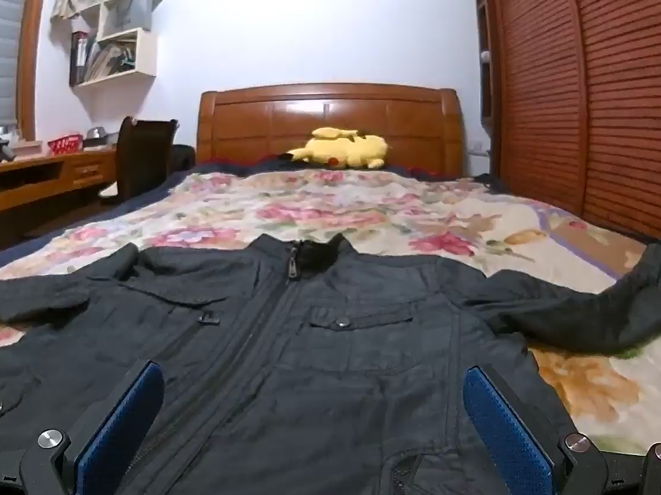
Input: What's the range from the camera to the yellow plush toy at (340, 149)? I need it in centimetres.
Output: 163.1 cm
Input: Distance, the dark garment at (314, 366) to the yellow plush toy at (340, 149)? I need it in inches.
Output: 57.9 in
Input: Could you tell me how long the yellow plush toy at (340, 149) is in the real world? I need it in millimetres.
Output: 373 mm
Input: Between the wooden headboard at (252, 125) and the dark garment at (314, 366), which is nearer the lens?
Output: the dark garment
